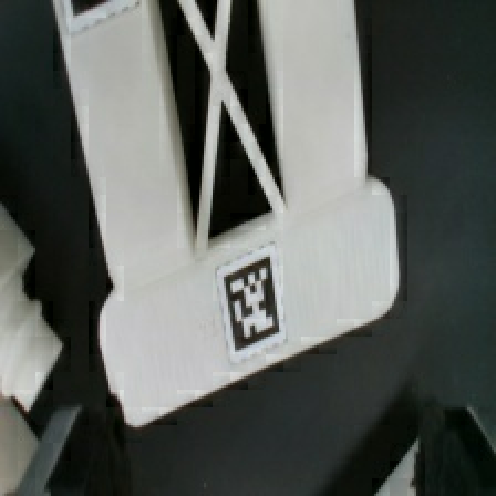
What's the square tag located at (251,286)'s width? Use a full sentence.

The true width of the square tag located at (251,286) is 25 mm.

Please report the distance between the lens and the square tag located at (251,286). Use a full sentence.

The depth at the square tag located at (251,286) is 145 mm.

